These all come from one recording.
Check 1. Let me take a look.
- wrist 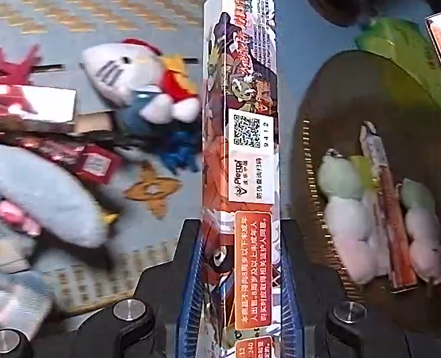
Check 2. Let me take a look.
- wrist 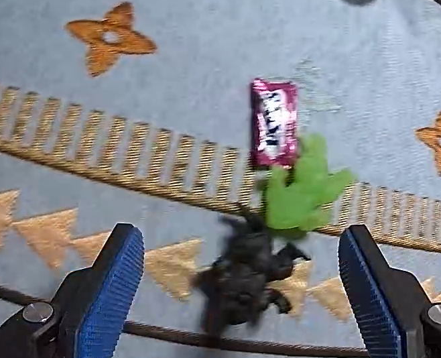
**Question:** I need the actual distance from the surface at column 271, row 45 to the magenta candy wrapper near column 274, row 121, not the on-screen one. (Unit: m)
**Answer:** 0.047

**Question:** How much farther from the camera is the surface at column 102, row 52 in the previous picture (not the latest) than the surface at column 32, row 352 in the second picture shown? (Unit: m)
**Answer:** 0.198

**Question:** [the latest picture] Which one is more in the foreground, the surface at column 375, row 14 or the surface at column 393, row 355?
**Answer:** surface at column 393, row 355

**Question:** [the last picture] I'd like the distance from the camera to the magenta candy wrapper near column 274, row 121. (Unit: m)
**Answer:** 0.192

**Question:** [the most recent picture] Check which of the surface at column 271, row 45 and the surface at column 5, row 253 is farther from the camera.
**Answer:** surface at column 271, row 45

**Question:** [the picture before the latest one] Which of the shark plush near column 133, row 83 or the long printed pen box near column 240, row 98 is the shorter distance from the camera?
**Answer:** long printed pen box

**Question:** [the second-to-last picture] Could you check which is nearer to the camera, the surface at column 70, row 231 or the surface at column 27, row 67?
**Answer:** surface at column 70, row 231

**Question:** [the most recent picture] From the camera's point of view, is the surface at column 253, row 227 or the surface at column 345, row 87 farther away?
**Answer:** surface at column 345, row 87

